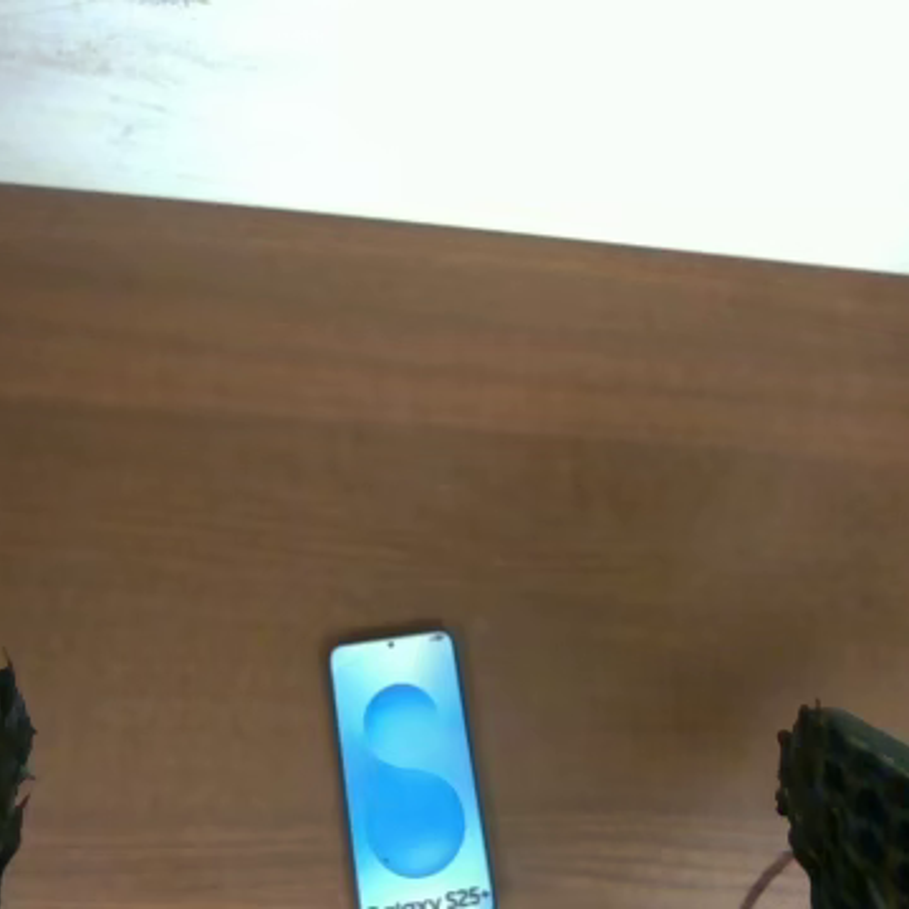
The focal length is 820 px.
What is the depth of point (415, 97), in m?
0.45
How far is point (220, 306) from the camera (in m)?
0.53
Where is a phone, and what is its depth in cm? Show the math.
Pixel: (415, 831)
Edges: (345, 785), (470, 766)
Size in pixels = sqrt((470 - 345)**2 + (785 - 766)**2) = 126 px
Actual size ~ 7.1 cm
Depth = focal length * actual size / size in pixels = 820 * 7.1 / 126 = 46.2 cm
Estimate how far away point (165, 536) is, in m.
0.48
